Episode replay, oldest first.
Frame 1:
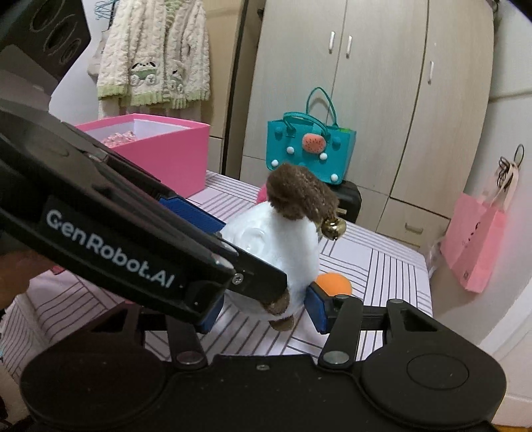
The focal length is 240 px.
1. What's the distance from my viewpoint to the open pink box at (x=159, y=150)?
280 mm or so.
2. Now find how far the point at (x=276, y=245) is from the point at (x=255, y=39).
It's about 1410 mm.
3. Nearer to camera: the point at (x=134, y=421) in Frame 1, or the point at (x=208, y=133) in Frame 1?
The point at (x=134, y=421) in Frame 1 is in front.
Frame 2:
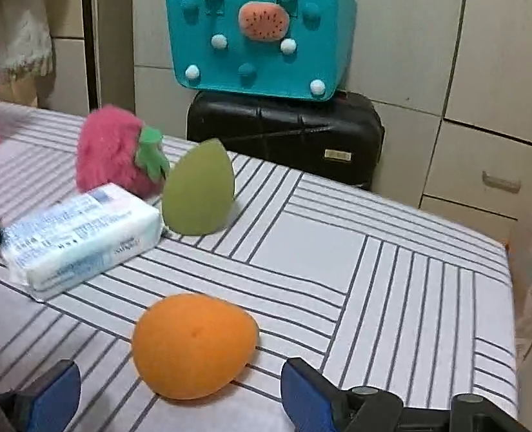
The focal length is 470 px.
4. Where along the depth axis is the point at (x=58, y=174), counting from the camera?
Close to 308 mm.
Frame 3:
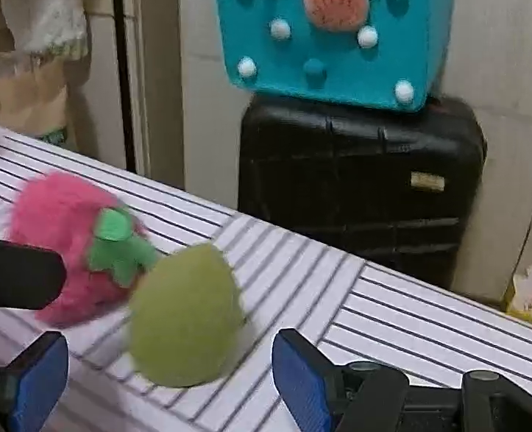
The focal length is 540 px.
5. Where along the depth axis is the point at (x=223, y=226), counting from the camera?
Depth: 273 mm.
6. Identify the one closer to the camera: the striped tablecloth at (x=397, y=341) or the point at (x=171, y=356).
The closer one is the point at (x=171, y=356).
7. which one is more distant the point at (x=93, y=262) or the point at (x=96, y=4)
The point at (x=96, y=4) is further.
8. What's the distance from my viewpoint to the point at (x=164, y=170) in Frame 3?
Maybe 1266 mm.
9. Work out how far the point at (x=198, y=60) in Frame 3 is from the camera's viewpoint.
Roughly 1000 mm from the viewpoint.
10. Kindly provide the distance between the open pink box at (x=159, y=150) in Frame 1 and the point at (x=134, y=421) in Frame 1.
Looks like 301 mm.
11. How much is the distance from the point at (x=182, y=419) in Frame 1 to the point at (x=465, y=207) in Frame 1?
Looks like 1003 mm.
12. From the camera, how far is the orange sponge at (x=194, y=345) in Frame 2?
I'd say 162 mm.
